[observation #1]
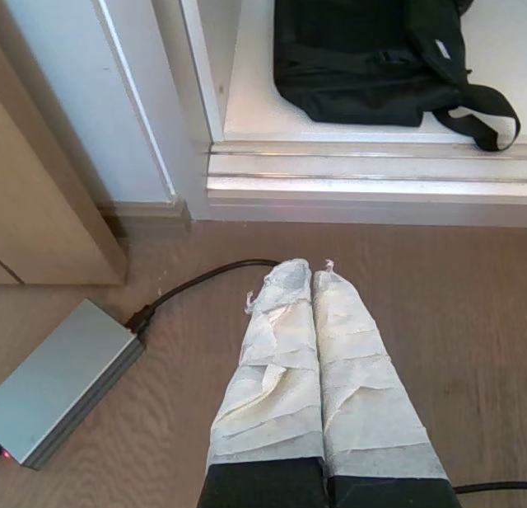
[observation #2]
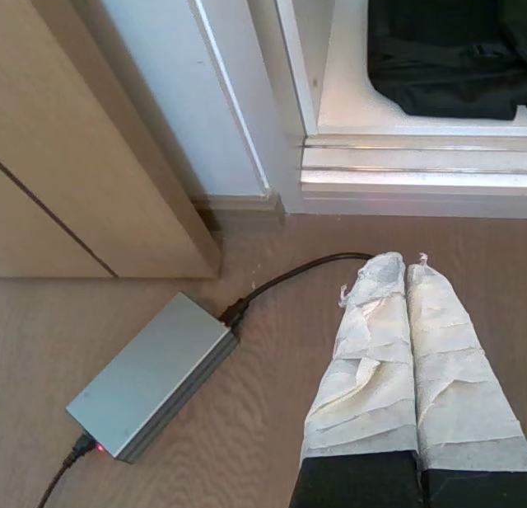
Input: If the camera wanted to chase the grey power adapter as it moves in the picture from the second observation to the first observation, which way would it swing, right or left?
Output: left
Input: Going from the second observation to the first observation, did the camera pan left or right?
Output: right
